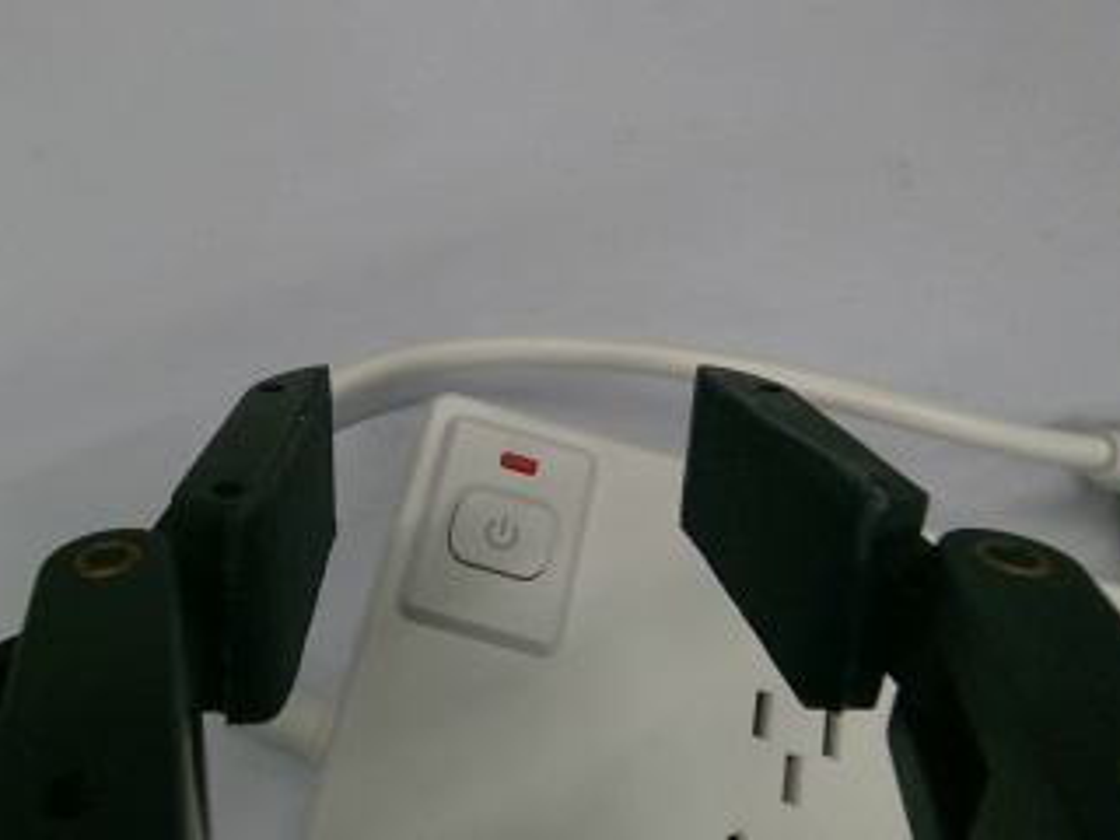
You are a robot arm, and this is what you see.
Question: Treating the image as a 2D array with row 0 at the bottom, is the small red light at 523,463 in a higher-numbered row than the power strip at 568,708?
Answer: Yes

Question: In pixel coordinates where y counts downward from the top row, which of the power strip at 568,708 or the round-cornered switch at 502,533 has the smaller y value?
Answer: The round-cornered switch

